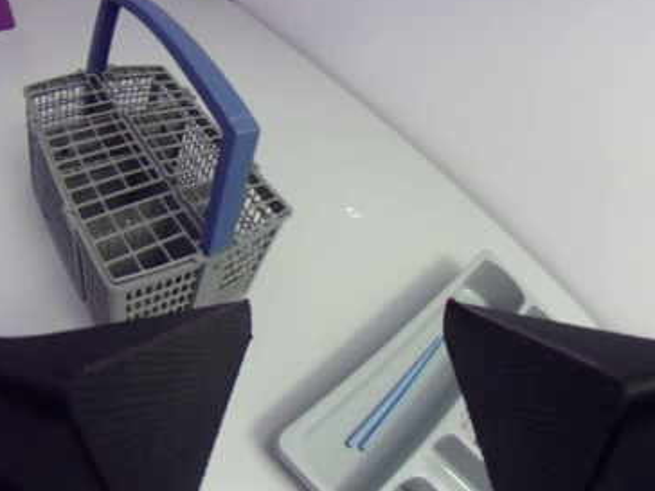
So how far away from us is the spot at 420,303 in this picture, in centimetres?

47.0 centimetres

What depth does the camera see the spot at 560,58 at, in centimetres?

51.2 centimetres

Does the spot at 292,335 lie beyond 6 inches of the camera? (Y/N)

Y

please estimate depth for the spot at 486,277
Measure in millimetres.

496 millimetres

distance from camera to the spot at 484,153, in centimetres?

65.8 centimetres

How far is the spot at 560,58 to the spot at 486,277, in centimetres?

36.6 centimetres

